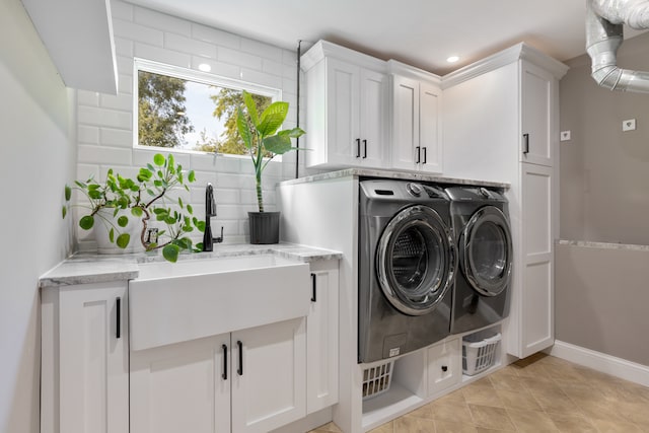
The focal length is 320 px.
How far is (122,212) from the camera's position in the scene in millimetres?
1888

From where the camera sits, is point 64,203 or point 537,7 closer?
point 64,203

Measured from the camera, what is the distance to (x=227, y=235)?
7.47ft

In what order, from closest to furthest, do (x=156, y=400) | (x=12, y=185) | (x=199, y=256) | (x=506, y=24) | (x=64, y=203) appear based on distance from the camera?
(x=12, y=185) → (x=156, y=400) → (x=64, y=203) → (x=199, y=256) → (x=506, y=24)

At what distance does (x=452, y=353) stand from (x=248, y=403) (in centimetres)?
135

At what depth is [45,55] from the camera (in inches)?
44.6

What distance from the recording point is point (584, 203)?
103 inches

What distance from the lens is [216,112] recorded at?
233cm

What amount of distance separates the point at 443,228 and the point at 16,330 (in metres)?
1.87

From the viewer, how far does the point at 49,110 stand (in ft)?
4.01

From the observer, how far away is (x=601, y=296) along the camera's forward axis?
7.82 ft

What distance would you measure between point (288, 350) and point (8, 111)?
4.47 feet

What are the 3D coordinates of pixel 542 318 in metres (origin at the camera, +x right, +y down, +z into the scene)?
(1.70, 0.80, 2.51)

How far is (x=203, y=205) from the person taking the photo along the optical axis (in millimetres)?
2180

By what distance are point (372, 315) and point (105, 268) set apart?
47.9 inches

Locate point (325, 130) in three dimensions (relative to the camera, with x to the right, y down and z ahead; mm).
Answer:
(4, -639, 2375)

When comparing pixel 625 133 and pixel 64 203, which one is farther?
pixel 625 133

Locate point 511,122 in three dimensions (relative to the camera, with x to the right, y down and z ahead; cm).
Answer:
(139, -70, 238)

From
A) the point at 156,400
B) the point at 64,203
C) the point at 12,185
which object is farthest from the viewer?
the point at 64,203

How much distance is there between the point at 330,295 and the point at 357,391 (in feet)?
1.69

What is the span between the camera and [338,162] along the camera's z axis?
2.41m

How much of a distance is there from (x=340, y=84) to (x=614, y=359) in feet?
9.26

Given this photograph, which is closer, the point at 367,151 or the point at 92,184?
the point at 92,184
